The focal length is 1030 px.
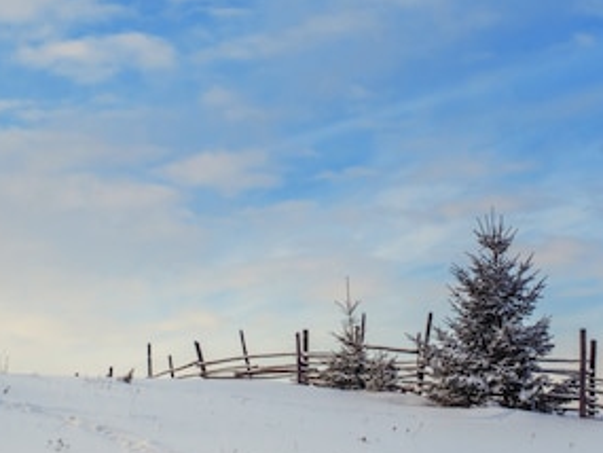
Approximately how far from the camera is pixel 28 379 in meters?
23.3

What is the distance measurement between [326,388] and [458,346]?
5.16 m

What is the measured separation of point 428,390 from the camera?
81.8 ft

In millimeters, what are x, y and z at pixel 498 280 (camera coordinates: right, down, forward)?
(4598, 1270, 24235)

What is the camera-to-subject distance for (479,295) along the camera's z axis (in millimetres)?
24257

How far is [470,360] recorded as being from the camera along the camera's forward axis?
23.9 metres

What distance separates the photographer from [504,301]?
78.9 ft

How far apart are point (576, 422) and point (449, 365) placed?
3088mm

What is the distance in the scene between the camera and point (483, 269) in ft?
80.0

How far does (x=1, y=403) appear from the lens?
18.8m

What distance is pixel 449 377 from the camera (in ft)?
78.8

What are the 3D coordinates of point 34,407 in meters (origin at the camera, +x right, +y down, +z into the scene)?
(-4.87, 3.31, 18.78)

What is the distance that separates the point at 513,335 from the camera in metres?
23.7

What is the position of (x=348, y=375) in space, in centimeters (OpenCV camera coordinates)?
(130, 419, 2899)
